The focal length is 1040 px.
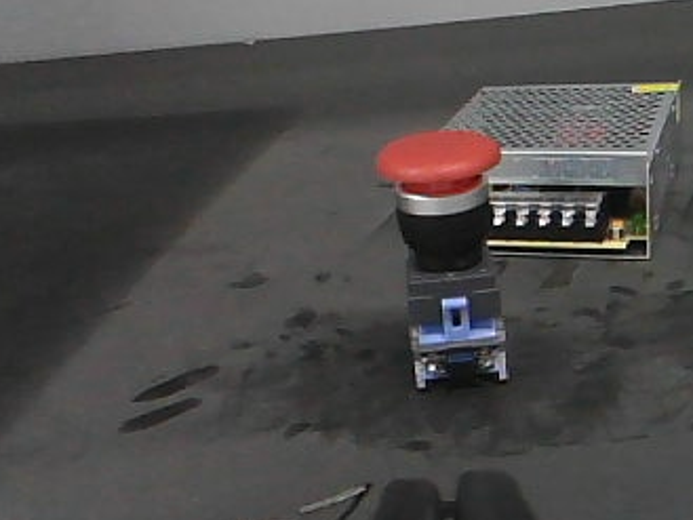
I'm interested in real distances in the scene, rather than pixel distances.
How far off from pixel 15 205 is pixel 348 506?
35.6 centimetres

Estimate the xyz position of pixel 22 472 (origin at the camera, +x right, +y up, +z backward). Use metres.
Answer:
(-0.097, -0.064, -0.325)

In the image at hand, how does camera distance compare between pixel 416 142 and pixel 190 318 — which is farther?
pixel 190 318

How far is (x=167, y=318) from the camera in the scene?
1.359ft

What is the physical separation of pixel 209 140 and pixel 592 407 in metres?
0.397

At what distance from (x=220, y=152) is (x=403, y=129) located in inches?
4.26

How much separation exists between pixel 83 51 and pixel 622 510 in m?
0.798

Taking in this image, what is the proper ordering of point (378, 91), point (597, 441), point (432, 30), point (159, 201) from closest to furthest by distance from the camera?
point (597, 441) → point (159, 201) → point (378, 91) → point (432, 30)

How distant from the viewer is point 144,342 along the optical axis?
399 mm

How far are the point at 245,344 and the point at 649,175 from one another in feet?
0.553

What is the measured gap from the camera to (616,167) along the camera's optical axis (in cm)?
40.6

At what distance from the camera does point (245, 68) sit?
828mm

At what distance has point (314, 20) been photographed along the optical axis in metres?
0.925

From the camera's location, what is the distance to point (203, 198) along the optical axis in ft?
1.797

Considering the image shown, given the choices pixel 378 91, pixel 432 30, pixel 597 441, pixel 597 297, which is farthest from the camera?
pixel 432 30

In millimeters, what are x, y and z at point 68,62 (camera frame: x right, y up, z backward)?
(-240, 172, -944)

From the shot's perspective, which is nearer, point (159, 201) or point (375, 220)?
point (375, 220)

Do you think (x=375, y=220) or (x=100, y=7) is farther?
(x=100, y=7)

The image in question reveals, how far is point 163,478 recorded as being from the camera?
1.016ft

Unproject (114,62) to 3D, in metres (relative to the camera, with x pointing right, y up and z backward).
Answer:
(-0.195, 0.168, -0.917)

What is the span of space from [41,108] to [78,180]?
205 millimetres

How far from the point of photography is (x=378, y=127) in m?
0.633

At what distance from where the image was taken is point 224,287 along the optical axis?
0.436m
